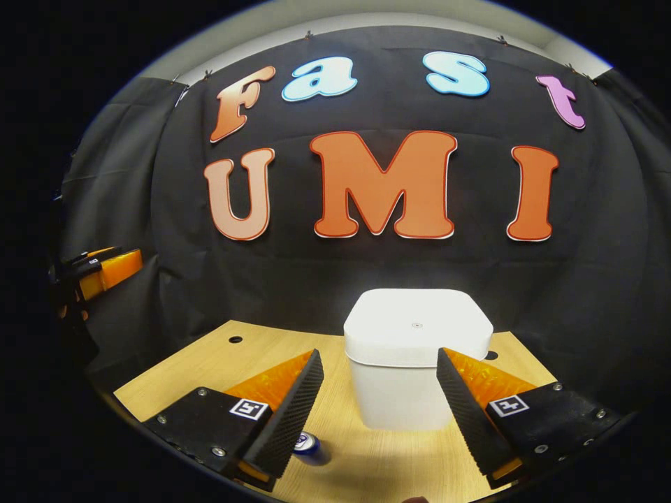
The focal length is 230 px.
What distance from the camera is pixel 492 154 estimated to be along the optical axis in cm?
38.7

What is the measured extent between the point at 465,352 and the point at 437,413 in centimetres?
14.5

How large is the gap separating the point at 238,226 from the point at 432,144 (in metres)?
0.587

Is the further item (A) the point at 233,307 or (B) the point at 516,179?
(A) the point at 233,307

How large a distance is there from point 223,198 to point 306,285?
0.404m

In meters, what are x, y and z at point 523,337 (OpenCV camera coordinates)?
(0.609, 0.328, 0.496)

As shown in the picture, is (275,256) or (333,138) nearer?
(333,138)

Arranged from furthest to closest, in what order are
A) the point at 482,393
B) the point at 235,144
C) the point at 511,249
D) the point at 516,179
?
the point at 235,144 → the point at 511,249 → the point at 516,179 → the point at 482,393

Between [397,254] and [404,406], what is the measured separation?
0.393m

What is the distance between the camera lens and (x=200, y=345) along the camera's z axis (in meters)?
0.610

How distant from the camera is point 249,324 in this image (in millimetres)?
799

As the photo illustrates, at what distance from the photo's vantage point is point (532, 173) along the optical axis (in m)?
0.362

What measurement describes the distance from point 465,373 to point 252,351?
670mm

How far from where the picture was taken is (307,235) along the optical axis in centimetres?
58.9

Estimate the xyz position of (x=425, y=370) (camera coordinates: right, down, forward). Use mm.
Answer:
(98, 159, 212)

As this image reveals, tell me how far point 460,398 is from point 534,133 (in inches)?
26.10

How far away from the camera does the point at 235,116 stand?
0.538 meters

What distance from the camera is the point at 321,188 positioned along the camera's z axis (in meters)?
0.536

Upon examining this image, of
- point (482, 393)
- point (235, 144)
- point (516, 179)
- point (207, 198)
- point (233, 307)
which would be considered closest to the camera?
point (482, 393)

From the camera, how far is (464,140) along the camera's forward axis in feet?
1.309

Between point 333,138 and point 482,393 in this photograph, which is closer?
point 482,393

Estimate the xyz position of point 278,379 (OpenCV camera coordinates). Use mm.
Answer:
(-36, 81, 106)

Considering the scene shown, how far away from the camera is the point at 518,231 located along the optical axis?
42.4 cm
